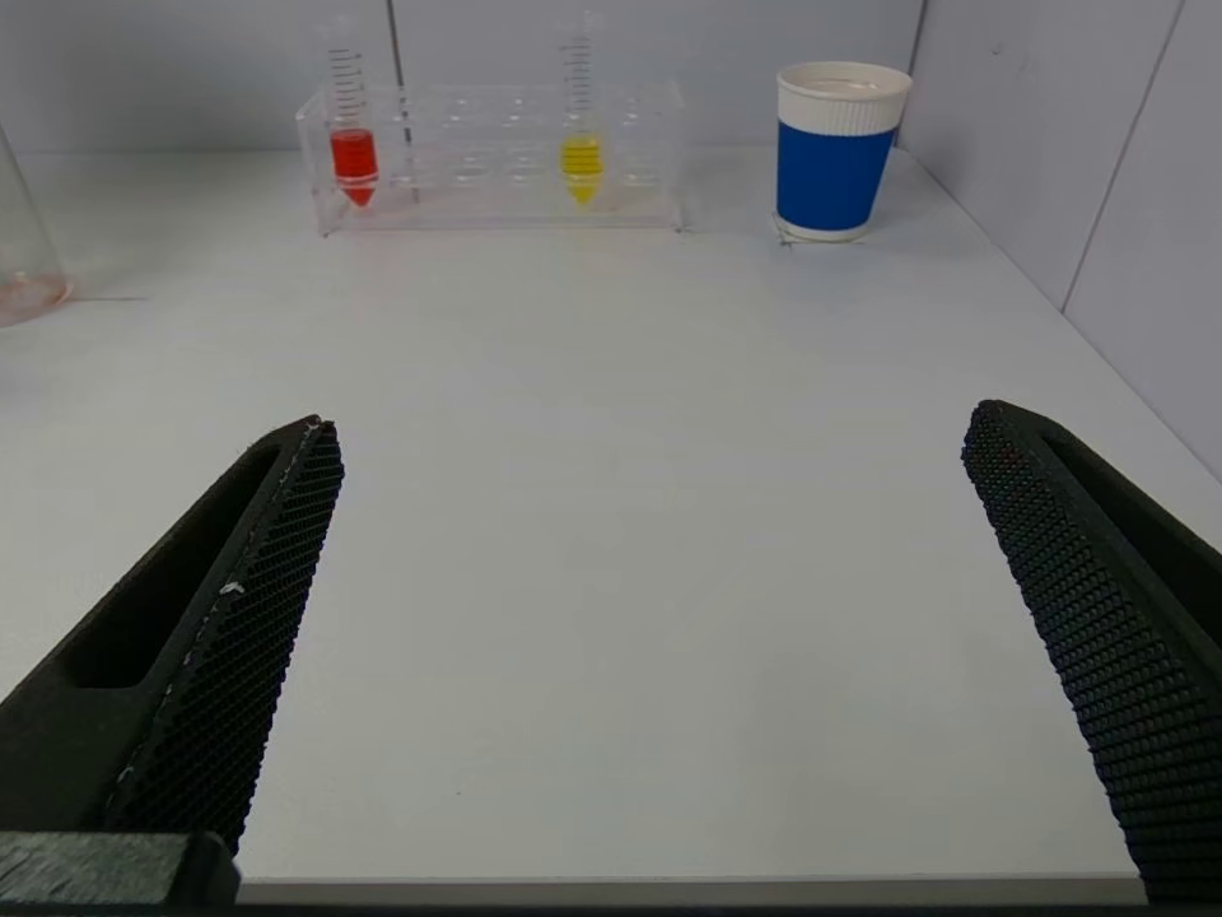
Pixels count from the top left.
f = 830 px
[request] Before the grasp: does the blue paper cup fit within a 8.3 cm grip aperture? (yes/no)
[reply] yes
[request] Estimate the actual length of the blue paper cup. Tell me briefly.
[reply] Best guess, 11 cm.
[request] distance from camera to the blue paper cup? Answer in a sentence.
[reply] Its depth is about 45 cm.
